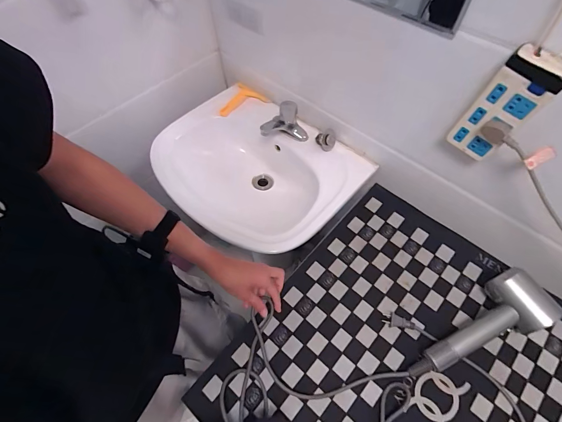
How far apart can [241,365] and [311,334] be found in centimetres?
14.1

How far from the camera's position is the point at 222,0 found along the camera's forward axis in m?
0.843

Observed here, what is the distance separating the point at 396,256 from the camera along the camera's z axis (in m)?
0.652

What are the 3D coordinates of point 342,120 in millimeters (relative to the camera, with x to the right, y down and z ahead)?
(171, -253, 857)

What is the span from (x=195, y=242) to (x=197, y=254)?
0.062ft

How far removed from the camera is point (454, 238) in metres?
0.665

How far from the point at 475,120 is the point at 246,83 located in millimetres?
710

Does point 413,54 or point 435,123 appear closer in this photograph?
point 413,54

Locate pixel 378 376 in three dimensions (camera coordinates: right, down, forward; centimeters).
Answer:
(17.1, 28.9, 53.6)

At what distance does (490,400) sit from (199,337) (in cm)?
58.5

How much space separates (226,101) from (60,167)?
0.697m

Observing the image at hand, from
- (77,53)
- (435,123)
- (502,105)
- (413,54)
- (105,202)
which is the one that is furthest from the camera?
(77,53)

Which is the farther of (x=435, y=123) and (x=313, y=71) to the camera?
(x=313, y=71)

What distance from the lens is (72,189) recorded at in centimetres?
39.4

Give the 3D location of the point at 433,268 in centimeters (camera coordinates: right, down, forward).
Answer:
(31.6, 12.0, 63.8)

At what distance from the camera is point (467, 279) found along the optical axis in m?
0.624

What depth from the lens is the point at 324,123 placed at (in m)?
0.902

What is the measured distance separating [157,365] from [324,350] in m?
0.289

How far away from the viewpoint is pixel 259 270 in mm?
549

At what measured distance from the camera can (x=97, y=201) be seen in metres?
0.413

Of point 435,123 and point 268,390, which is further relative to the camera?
point 435,123

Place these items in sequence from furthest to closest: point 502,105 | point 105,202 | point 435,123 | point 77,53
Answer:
1. point 77,53
2. point 435,123
3. point 502,105
4. point 105,202

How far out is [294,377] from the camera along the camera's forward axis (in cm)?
54.7
